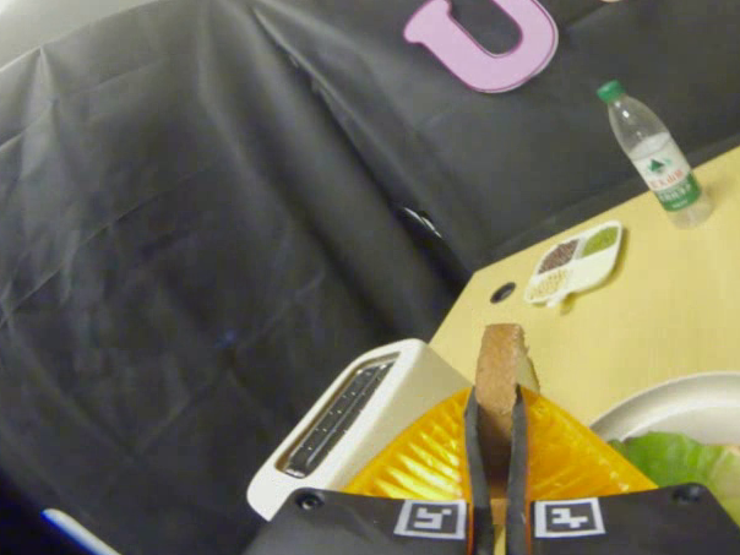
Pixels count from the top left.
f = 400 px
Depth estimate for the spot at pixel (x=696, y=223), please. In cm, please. 38 cm.
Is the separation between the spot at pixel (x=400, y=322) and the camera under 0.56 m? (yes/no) No.
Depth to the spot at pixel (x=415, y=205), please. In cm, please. 104 cm.
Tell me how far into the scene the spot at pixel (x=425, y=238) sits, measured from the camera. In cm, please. 105 cm.
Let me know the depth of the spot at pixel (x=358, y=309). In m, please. 0.93 m.
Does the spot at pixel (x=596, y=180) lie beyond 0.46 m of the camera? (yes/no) Yes.
